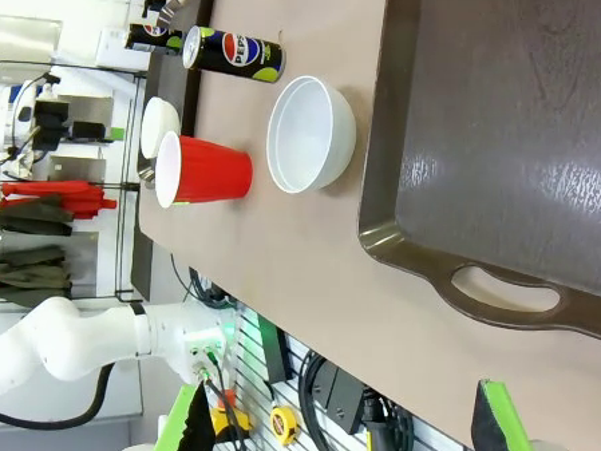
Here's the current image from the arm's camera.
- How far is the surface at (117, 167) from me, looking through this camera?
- It's about 3.70 metres away.
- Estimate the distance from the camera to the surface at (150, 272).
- It's roughly 4.04 metres from the lens.
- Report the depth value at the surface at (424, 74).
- The camera is 0.38 metres from the surface at (424, 74).
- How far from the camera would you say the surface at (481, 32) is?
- Estimated at 0.33 metres.
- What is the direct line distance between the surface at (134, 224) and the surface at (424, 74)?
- Straight line: 3.79 metres.
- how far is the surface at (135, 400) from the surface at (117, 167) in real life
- Straight line: 2.20 metres.
